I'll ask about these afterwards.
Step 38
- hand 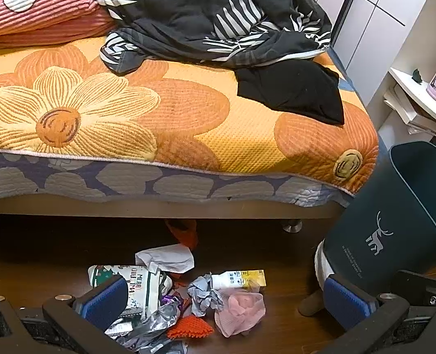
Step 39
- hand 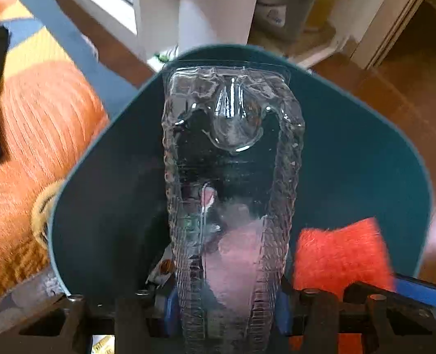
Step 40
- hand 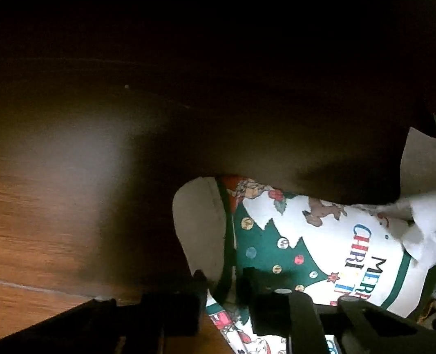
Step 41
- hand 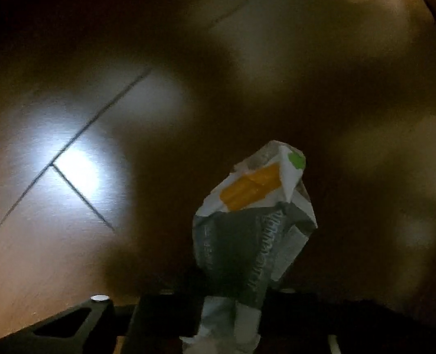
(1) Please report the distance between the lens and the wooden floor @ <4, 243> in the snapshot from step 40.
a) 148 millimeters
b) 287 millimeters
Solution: a
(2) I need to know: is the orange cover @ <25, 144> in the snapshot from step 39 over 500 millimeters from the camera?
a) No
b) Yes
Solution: a
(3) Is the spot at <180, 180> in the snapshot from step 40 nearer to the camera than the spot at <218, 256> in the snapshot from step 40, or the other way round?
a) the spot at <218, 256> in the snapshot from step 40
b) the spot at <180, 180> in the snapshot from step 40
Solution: a
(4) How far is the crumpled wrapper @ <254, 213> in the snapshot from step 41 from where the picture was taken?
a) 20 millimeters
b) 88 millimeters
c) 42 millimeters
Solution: b
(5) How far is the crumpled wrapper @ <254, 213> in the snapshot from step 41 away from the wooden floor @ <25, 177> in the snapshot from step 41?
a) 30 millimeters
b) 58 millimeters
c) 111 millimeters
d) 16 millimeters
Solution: c
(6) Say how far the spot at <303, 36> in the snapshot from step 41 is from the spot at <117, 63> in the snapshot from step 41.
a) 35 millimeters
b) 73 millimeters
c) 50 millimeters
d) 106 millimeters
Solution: d
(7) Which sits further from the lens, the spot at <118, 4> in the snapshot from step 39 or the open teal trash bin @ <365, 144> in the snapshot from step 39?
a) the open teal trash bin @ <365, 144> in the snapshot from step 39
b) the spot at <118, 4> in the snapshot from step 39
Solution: b
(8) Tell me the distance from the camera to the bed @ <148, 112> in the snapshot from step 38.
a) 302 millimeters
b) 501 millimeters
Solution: b
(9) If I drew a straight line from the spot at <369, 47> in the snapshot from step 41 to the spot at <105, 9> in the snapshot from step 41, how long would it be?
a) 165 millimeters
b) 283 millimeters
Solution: a
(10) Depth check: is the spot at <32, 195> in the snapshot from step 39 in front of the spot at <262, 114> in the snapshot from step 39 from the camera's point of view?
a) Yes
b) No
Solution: b
